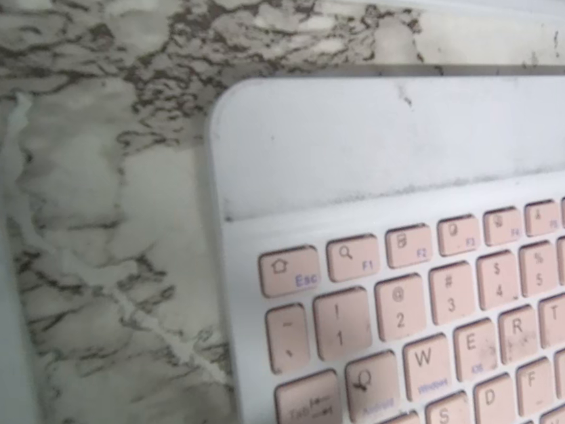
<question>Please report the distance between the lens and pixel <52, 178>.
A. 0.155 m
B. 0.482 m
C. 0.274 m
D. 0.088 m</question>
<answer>D</answer>
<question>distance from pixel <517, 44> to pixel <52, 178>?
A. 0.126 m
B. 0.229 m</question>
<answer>A</answer>
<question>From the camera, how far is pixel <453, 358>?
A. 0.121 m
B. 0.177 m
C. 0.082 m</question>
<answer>A</answer>
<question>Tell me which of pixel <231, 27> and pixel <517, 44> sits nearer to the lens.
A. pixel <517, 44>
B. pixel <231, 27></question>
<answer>B</answer>
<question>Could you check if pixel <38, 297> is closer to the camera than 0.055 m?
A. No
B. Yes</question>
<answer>A</answer>
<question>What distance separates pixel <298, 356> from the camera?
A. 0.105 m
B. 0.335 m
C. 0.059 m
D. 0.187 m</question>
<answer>A</answer>
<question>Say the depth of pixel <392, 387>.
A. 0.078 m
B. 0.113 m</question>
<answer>B</answer>
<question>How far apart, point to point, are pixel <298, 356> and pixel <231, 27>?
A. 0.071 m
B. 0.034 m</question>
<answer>A</answer>
